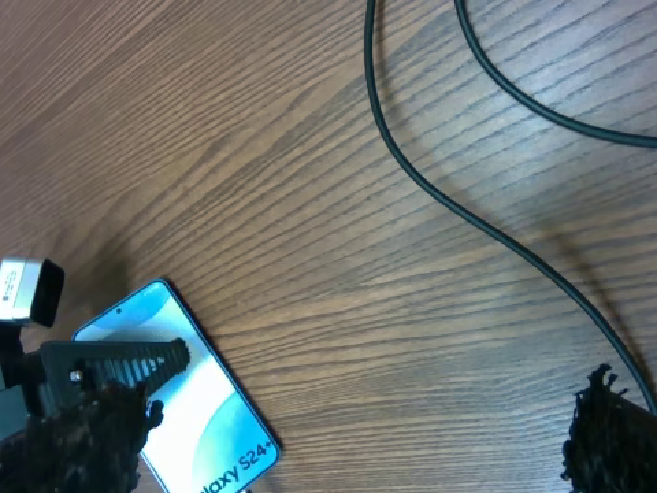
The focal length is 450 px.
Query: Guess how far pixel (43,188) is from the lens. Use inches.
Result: around 16 in
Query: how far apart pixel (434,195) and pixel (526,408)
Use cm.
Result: around 13 cm
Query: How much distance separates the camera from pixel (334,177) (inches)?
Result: around 10 in
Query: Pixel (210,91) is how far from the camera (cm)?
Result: around 30 cm
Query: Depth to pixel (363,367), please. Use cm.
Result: around 28 cm
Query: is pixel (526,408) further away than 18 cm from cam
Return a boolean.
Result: true
